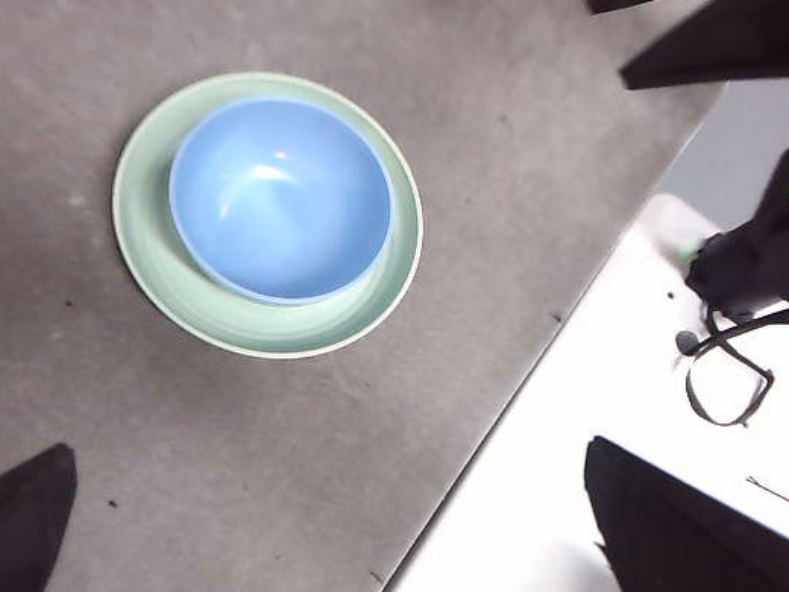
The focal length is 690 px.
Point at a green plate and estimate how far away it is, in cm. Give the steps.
Location: (238, 324)
Edges: (114, 215), (421, 215)
Apparent size = 421 - 114 = 307 px
Real size ≈ 20.4 cm
Distance from the camera = focal length · real size / apparent size = 690 · 20.4 / 307 = 45.9 cm
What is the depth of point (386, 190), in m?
0.439
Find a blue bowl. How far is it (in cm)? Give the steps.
Location: (279, 190)
Edges: (170, 200), (390, 200)
Apparent size = 390 - 170 = 220 px
Real size ≈ 13.7 cm
Distance from the camera = focal length · real size / apparent size = 690 · 13.7 / 220 = 43.0 cm
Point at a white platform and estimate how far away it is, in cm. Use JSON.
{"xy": [509, 577], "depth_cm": 42.6}
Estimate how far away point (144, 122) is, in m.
0.446
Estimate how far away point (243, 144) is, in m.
0.445
